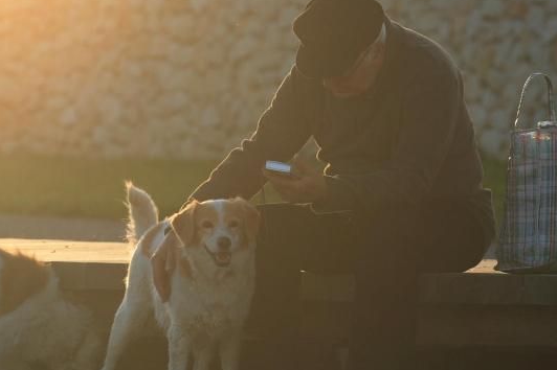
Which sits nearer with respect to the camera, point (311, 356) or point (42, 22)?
point (311, 356)

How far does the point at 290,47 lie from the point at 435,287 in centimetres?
2431

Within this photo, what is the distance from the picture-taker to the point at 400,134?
9.92 metres

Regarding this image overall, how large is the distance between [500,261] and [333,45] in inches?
49.4

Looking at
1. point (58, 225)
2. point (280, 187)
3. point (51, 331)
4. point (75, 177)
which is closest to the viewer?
point (280, 187)

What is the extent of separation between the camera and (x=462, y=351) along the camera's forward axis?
1059 centimetres

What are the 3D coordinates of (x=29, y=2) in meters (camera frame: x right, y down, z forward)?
(-3.25, -2.39, 39.16)

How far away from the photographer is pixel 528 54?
1227 inches

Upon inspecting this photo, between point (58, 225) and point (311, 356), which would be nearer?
point (311, 356)

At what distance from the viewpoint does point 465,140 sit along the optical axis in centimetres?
1036

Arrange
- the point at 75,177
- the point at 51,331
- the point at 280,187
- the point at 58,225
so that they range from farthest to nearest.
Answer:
the point at 75,177, the point at 58,225, the point at 51,331, the point at 280,187

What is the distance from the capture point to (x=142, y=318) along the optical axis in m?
11.1

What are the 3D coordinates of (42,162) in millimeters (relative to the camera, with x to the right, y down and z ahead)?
(-2890, -275, 36648)

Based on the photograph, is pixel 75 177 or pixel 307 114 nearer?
pixel 307 114

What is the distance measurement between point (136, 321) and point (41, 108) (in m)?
27.6

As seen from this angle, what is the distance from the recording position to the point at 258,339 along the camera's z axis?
10.7 metres

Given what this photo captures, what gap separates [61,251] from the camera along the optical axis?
13.9 m

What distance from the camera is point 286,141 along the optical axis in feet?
35.7

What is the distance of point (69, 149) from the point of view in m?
37.9

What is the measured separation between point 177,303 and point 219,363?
1461 mm

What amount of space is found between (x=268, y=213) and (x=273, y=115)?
2.01 feet

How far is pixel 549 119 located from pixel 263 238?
1148mm

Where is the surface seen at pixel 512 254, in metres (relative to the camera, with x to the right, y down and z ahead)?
(0.82, 0.24, 10.45)
